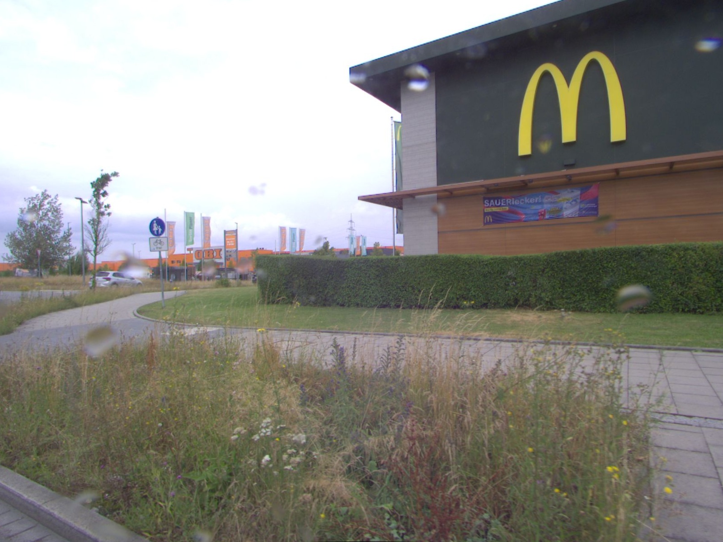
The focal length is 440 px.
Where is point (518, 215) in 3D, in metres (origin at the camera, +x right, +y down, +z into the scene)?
(5.82, -1.96, 16.40)

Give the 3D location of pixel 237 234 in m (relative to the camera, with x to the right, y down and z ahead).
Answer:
(-17.04, -4.88, 61.44)

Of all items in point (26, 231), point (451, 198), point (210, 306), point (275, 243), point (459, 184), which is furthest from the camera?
point (275, 243)

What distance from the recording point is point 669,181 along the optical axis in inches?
548

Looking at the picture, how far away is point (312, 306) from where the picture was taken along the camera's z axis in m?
14.1

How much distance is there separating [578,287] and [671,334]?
9.97ft

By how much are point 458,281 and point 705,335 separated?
17.8 feet

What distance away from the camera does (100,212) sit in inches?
879

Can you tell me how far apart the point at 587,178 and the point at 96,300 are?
19808 mm

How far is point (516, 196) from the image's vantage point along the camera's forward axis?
16.4m

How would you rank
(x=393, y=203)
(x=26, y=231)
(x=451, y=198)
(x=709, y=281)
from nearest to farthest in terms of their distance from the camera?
(x=709, y=281)
(x=451, y=198)
(x=393, y=203)
(x=26, y=231)

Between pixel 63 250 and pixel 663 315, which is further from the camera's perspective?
pixel 63 250

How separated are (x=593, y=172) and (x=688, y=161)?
2.53m

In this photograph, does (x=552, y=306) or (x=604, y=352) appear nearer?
(x=604, y=352)

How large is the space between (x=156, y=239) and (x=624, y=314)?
532 inches

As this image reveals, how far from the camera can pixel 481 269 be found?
434 inches

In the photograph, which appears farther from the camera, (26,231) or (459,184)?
(26,231)

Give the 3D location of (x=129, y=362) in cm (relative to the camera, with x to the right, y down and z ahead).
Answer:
(-312, 118, 596)

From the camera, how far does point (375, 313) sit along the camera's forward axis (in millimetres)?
11554

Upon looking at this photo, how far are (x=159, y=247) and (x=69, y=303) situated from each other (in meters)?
5.12

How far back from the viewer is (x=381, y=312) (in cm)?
1181

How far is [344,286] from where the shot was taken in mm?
13469

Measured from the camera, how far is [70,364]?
18.1 feet
